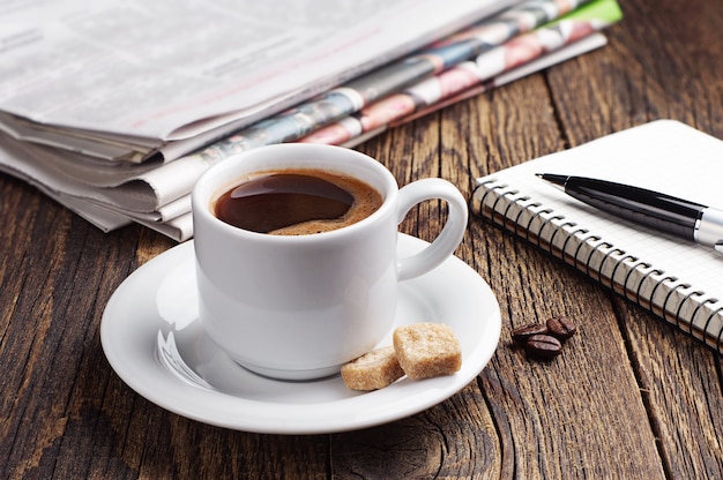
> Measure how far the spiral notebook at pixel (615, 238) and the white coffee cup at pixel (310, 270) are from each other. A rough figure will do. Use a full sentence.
The spiral notebook at pixel (615, 238) and the white coffee cup at pixel (310, 270) sit about 158 mm from each other.
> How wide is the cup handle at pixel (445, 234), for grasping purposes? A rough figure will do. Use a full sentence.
The cup handle at pixel (445, 234) is approximately 25 mm in width.
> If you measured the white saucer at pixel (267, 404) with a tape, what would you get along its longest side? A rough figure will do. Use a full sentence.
A ruler laid along the white saucer at pixel (267, 404) would read about 137 mm.
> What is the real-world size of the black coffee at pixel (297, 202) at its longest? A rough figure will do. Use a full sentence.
The object referred to as the black coffee at pixel (297, 202) is roughly 60 mm long.
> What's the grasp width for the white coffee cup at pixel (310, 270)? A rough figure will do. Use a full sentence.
The width across the white coffee cup at pixel (310, 270) works out to 80 mm.
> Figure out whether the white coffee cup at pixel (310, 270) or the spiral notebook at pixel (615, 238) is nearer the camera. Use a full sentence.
The nearer to the camera, of the spiral notebook at pixel (615, 238) and the white coffee cup at pixel (310, 270), is the white coffee cup.
